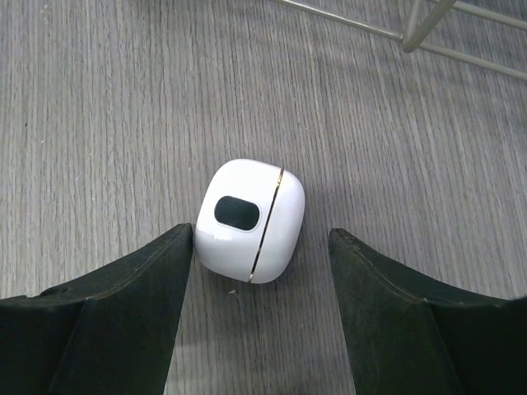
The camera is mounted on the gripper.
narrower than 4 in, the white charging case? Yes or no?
yes
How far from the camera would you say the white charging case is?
roughly 5.3 in
